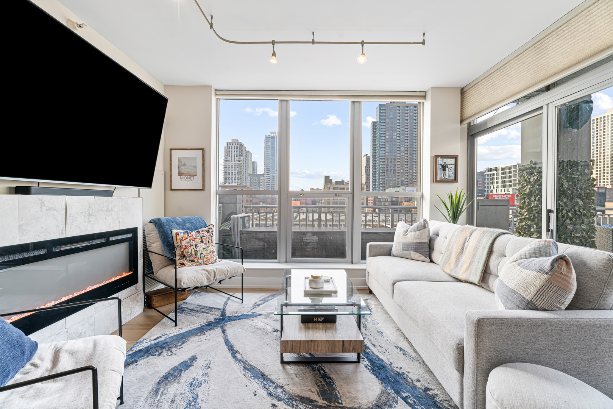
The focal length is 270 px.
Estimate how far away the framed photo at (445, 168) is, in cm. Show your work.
Endpoints: (445, 155), (445, 182)
Actual size ≈ 35.2 cm
Apparent size = 182 - 155 = 27 px
Distance = focal length × actual size / apparent size = 270 × 35.2 / 27 = 352.0 cm
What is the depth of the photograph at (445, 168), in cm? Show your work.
Endpoints: (446, 155), (446, 182)
Actual size ≈ 35.4 cm
Apparent size = 182 - 155 = 27 px
Distance = focal length × actual size / apparent size = 270 × 35.4 / 27 = 354.0 cm
